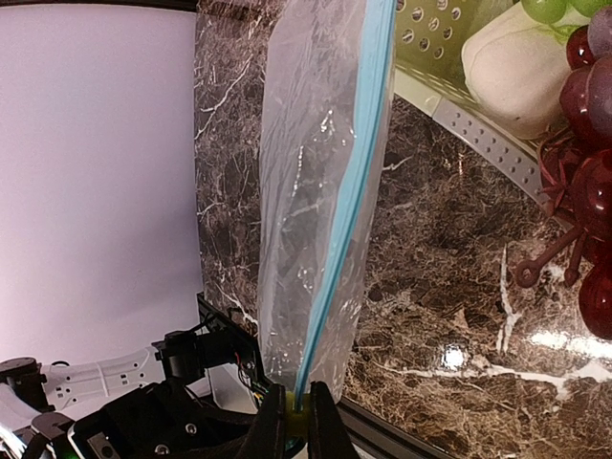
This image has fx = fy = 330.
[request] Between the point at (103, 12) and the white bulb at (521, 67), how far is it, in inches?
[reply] 33.1 inches
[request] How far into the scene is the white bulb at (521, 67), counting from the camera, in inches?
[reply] 3.7 inches
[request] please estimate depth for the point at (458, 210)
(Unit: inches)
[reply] 8.0 inches
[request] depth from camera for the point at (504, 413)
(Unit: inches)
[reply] 6.9 inches
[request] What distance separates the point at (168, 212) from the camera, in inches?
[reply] 27.1 inches
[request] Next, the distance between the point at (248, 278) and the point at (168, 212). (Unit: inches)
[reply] 12.2 inches
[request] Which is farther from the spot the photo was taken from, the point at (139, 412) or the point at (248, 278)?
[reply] the point at (248, 278)
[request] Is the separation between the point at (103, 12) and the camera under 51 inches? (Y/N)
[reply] Y
